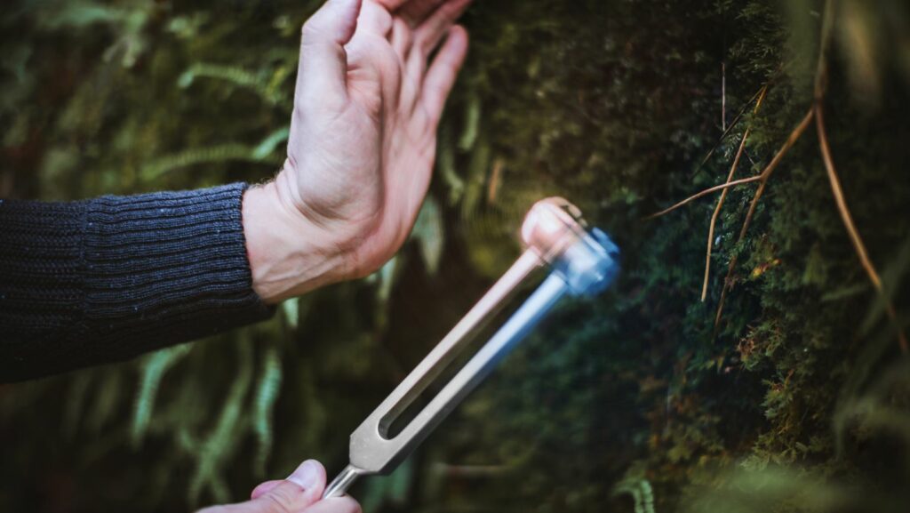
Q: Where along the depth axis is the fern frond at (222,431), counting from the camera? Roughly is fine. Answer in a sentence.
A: The fern frond at (222,431) has a depth from the camera of 25 inches.
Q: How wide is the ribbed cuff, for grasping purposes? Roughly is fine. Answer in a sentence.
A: A grasp on the ribbed cuff requires a jaw opening of about 3 inches.
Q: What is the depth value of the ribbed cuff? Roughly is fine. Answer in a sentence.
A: The distance between the lens and the ribbed cuff is 17 inches.
